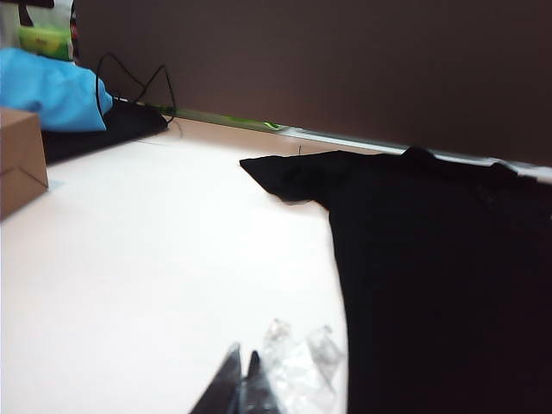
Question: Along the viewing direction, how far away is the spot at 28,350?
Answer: 10.6 inches

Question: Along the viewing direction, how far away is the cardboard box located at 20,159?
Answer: 15.9 inches

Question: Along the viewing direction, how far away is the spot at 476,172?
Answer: 27.0 inches

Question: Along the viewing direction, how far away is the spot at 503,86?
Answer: 25.8 inches

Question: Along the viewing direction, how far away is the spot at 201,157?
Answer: 23.9 inches

